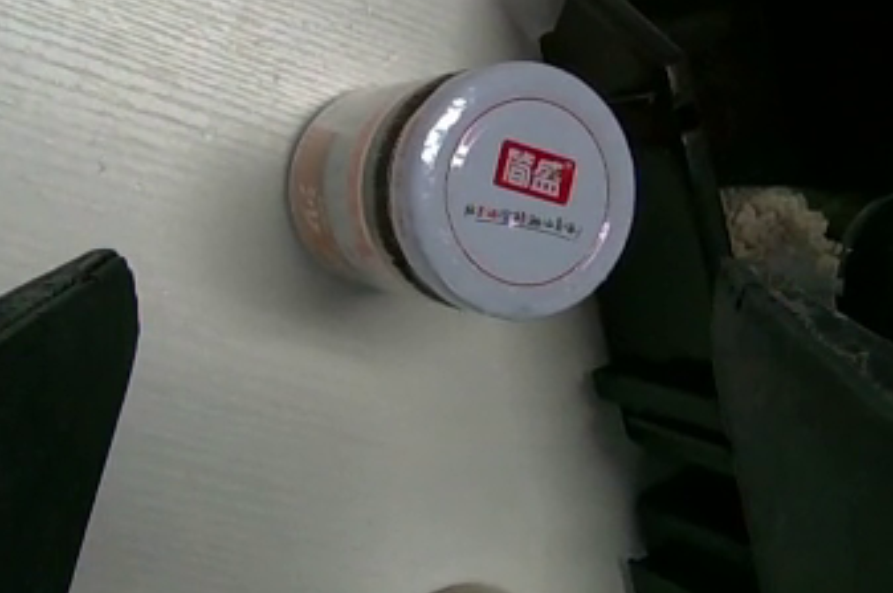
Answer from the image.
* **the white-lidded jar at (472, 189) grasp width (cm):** 5.5
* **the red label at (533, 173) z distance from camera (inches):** 9.6
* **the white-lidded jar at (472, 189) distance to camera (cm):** 23.7
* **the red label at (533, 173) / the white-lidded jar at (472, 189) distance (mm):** 16
